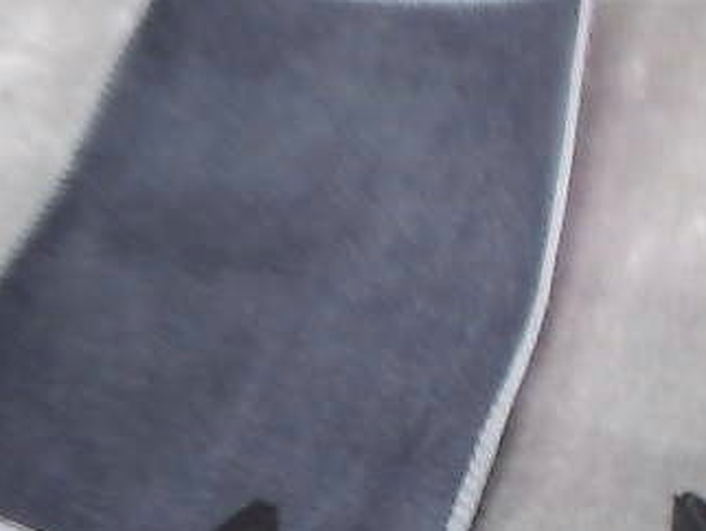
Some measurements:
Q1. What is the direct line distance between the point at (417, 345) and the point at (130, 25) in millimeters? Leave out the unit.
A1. 235

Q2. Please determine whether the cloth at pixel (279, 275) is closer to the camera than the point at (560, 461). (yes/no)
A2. No.

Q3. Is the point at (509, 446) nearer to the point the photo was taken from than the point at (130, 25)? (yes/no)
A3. Yes.

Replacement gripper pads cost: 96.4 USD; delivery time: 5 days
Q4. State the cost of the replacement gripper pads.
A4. The replacement gripper pads cost 96.4 USD.

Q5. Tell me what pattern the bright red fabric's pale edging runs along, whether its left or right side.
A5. The fabric is dark blue-grey, not red; right side.

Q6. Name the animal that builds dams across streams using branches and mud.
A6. The beaver.

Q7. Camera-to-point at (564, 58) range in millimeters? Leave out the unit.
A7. 360

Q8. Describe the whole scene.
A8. A dark blue-grey piece of fabric with a pale edge along its right side lies on a light, greyish surface. The image is somewhat blurry, and two dark tips, probably the gripper's fingers, poke in at the bottom.

